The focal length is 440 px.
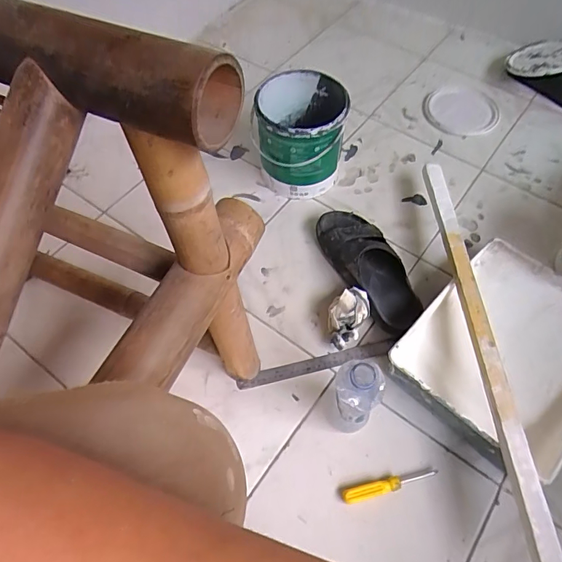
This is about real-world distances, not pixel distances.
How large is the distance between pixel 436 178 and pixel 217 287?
568mm

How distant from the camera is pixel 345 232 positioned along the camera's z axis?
84.9 cm

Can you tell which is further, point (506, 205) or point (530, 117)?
point (530, 117)

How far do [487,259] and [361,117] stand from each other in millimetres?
470

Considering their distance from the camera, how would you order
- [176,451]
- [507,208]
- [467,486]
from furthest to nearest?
1. [507,208]
2. [467,486]
3. [176,451]

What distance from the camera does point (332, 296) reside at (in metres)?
0.837

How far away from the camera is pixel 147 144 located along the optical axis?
1.122 ft

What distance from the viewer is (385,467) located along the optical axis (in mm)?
691

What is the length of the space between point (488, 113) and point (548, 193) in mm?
242

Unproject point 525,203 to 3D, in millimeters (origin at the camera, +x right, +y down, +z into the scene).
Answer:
(515, -163, 937)

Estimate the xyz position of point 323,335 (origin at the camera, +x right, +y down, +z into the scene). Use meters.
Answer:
(0.076, 0.098, 0.801)

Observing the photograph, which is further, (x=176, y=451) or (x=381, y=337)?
(x=381, y=337)

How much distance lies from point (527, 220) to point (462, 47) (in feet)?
1.950

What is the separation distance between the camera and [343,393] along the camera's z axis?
0.585 meters

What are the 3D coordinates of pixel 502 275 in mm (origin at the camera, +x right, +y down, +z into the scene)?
(410, -11, 824)

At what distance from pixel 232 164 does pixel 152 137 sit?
72.5cm

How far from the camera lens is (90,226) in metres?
0.582

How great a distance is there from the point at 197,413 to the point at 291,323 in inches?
21.05

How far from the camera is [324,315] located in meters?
0.824

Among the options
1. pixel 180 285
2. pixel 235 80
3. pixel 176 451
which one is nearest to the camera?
pixel 176 451

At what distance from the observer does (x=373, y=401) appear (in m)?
0.583

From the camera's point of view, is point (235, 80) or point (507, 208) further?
point (507, 208)

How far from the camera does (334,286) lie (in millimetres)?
851
